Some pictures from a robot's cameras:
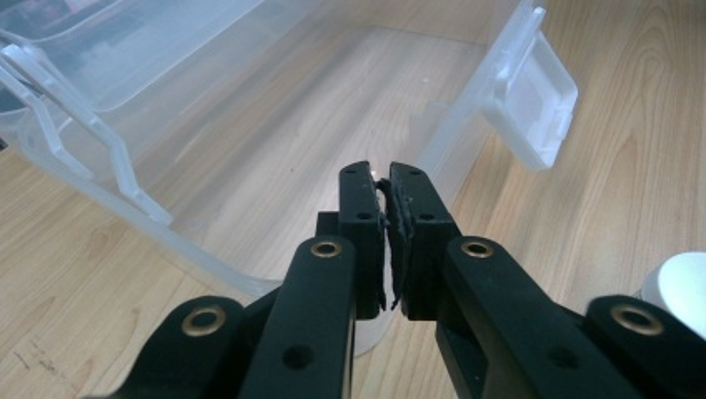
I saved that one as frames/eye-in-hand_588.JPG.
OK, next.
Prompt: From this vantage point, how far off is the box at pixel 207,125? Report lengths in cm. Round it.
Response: 31

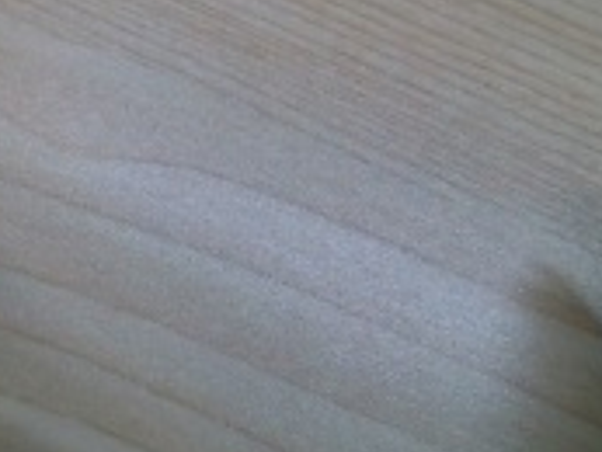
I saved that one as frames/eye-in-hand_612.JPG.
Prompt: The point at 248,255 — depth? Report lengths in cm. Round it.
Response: 10

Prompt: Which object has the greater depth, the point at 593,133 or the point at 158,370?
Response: point at 593,133

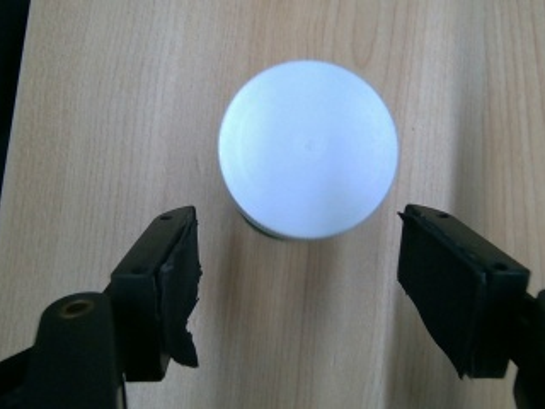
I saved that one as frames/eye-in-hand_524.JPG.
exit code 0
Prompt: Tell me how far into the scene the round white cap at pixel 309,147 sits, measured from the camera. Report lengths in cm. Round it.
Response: 8

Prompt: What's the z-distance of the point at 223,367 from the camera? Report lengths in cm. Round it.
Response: 13

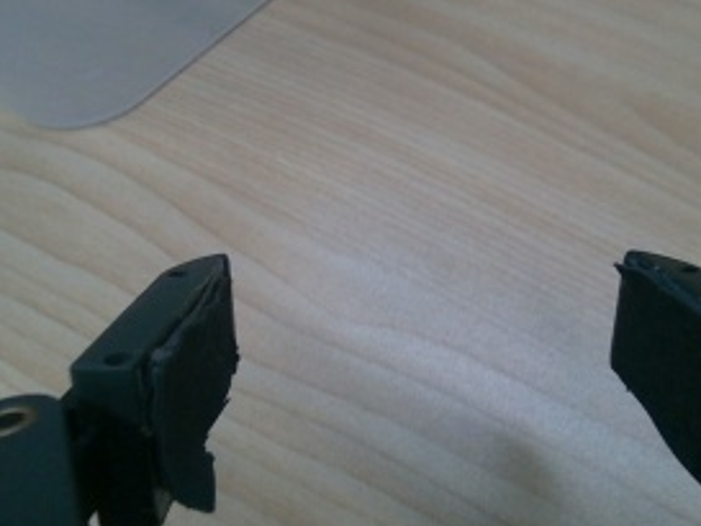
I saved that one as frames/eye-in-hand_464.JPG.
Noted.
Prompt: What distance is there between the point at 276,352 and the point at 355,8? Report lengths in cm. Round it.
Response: 14

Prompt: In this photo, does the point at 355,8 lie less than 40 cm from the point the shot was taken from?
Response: yes

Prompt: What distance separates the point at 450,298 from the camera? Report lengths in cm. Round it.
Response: 14

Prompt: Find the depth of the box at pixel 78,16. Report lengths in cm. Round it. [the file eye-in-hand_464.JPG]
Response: 22

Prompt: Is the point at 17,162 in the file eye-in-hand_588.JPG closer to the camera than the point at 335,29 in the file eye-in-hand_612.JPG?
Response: no

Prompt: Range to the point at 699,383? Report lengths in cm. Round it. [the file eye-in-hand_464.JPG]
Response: 7

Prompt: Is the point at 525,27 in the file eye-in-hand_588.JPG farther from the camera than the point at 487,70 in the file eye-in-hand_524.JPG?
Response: yes

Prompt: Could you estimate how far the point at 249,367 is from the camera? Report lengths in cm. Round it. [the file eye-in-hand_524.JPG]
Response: 13

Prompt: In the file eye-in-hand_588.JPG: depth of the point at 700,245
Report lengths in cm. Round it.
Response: 20

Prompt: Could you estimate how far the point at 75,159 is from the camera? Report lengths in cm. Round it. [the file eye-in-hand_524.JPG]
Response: 13

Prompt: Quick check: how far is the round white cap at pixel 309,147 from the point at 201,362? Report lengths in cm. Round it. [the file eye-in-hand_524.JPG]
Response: 9

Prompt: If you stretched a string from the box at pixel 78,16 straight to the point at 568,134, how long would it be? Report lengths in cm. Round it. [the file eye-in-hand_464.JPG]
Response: 19

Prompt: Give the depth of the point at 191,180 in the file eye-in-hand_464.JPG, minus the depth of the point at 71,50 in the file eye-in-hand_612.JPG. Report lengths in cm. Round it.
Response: 6

